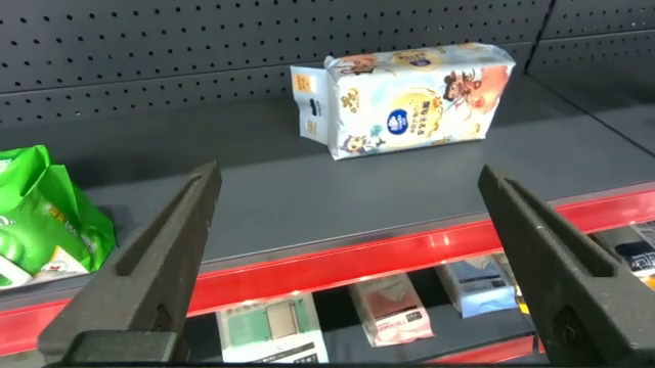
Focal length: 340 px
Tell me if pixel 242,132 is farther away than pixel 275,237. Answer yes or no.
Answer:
Yes.
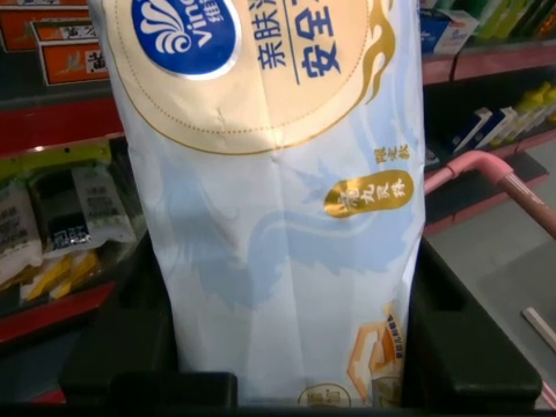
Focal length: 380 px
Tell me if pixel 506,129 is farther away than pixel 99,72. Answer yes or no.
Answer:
Yes.
